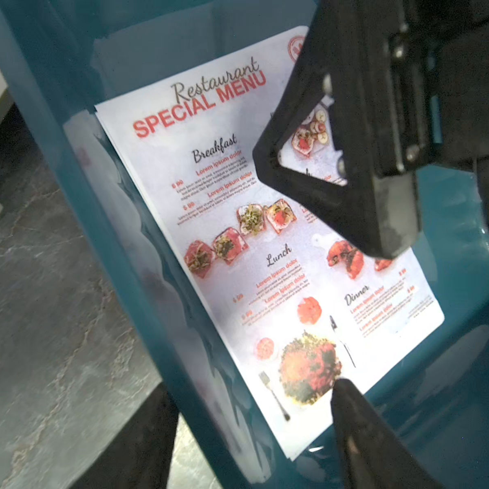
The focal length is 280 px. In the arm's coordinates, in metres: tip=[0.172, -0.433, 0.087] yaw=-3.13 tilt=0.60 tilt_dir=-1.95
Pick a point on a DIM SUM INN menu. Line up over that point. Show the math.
DIM SUM INN menu: at (320, 313)
Where the gripper would land: (222, 346)
Offset right in the picture ≈ 0.060 m
Offset up in the picture ≈ 0.014 m
Picture right, in the arm's axes = (cos(yaw), sin(yaw)) = (cos(-3.13), sin(-3.13)) = (-1.000, -0.012)
Picture up, in the arm's axes = (-sin(yaw), cos(yaw)) = (0.012, -1.000)
Move = offset right × picture right + offset up × picture up = 0.060 × (-1.000, -0.012) + 0.014 × (0.012, -1.000) = (-0.060, -0.015) m
New position = tip + move = (0.172, -0.433) + (-0.060, -0.015) = (0.112, -0.448) m
Length of the move = √((-0.060)² + (-0.015)²) = 0.062 m
Lined up before the move (within 0.02 m)? 0.062 ≥ 0.02, so no
